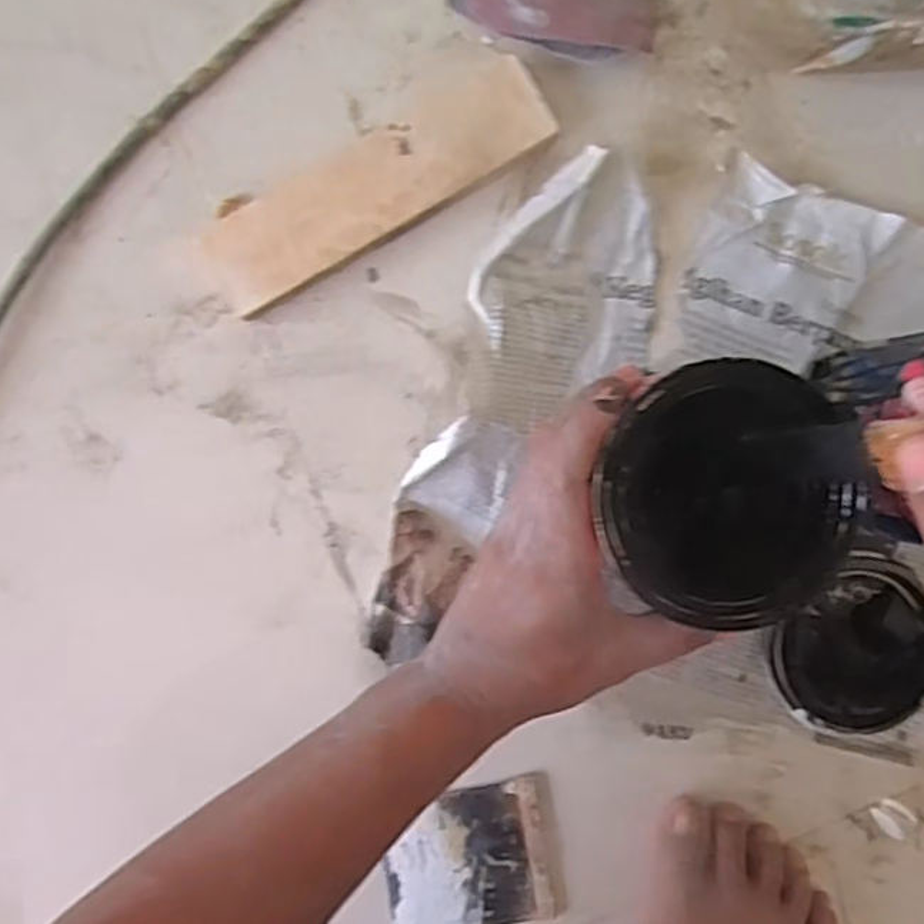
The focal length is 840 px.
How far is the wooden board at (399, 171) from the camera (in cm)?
43.6
